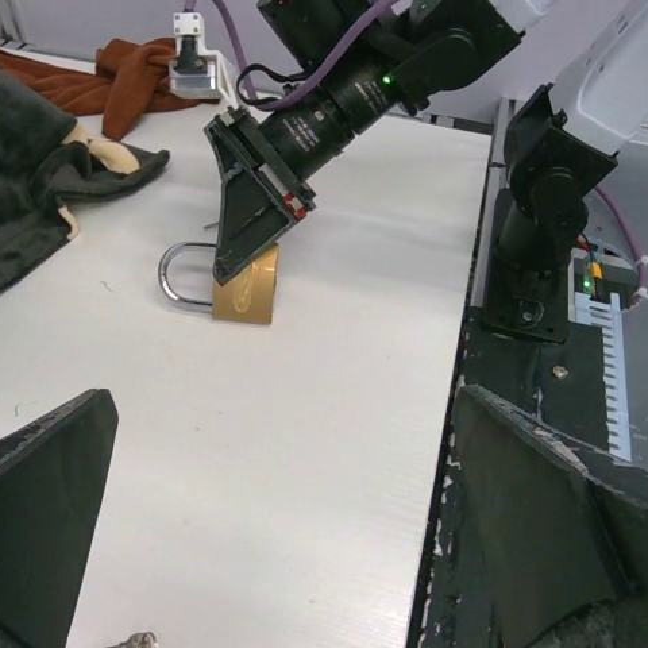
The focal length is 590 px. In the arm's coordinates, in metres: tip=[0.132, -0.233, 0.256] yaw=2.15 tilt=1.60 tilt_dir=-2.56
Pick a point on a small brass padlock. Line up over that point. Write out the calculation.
Small brass padlock: pixel (242, 303)
Going straight down, the gripper lands at: (291, 639)
Error right in the picture ≈ -0.039 m
Error up in the picture ≈ 0.250 m
Picture right, in the arm's axes = (cos(yaw), sin(yaw)) = (cos(2.15), sin(2.15)) = (-0.547, 0.837)
Picture up, in the arm's axes = (-sin(yaw), cos(yaw)) = (-0.837, -0.547)
Move = error right * picture right + error up * picture up = -0.039 * (-0.547, 0.837) + 0.250 * (-0.837, -0.547) = (-0.188, -0.169) m
Goal = tip + move = (0.132, -0.233) + (-0.188, -0.169) = (-0.056, -0.402) m
Distance to move = sqrt((-0.188)^2 + (-0.169)^2) = 0.253 m
Lined up before the move (within 0.02 m)? 0.253 >= 0.02, so no
